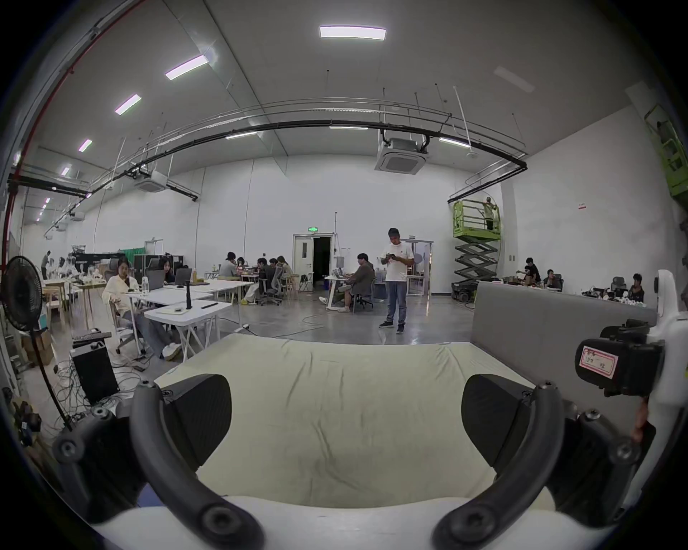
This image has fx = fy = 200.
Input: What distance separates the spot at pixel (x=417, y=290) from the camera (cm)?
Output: roughly 744.9 cm
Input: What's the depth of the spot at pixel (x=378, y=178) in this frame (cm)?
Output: roughly 713.3 cm
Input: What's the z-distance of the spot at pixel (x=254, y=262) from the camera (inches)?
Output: roughly 285.3 in
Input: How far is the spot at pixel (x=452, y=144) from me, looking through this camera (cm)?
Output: roughly 533.2 cm
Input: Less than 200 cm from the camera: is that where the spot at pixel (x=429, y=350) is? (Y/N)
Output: Y
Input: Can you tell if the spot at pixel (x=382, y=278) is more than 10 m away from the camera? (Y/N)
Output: N
